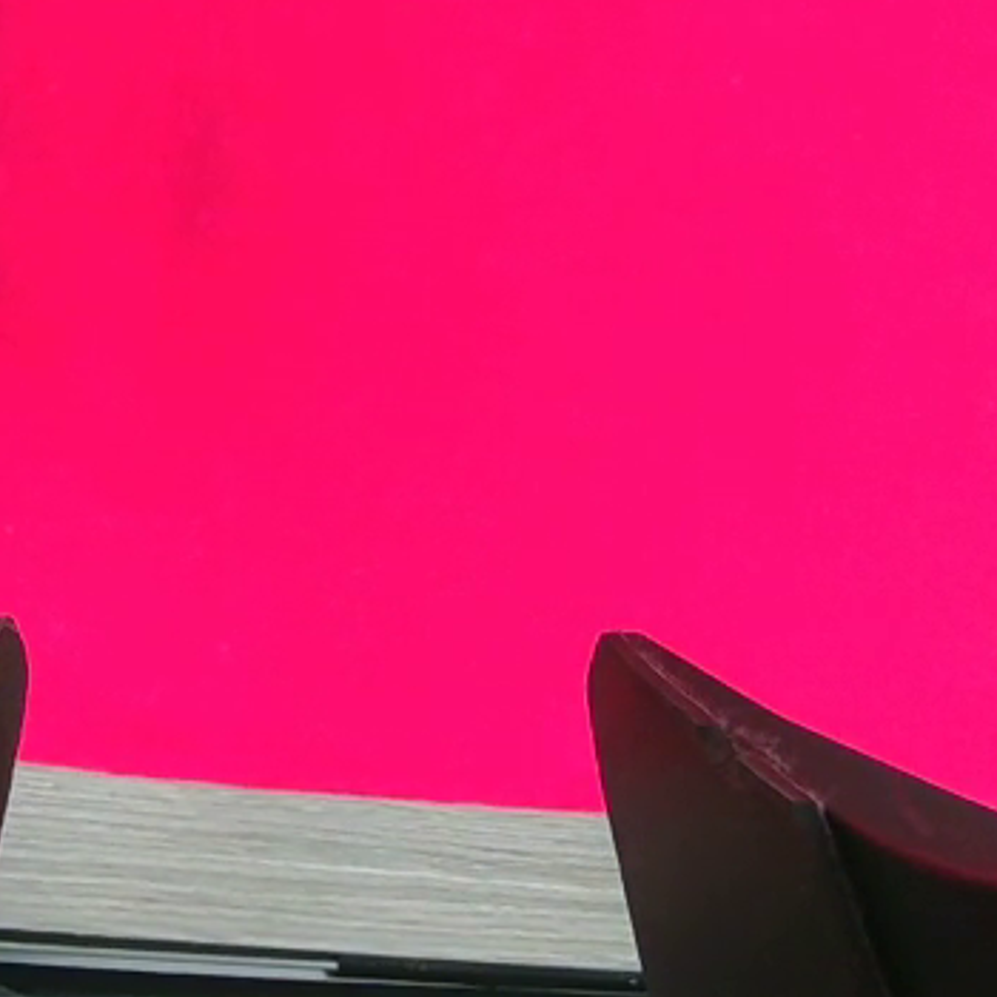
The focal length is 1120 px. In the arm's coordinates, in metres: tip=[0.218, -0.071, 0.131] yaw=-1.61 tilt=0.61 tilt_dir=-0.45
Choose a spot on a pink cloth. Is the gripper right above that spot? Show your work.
Pink cloth: pixel (329, 269)
Where the gripper would land: (181, 427)
Gap right in the image ≈ 0.035 m
Gap up in the image ≈ 0.035 m
Image right, in the arm's axes = (cos(yaw), sin(yaw)) = (cos(-1.61), sin(-1.61)) = (-0.039, -0.999)
Image up, in the arm's axes = (-sin(yaw), cos(yaw)) = (0.999, -0.039)
Move = gap right × image right + gap up × image up = 0.035 × (-0.039, -0.999) + 0.035 × (0.999, -0.039) = (0.034, -0.036) m
New position = tip + move = (0.218, -0.071) + (0.034, -0.036) = (0.252, -0.107) m
Distance to move = √(0.034² + (-0.036)²) = 0.050 m
Lined up (within 0.02 m)? 0.050 ≥ 0.02, so no
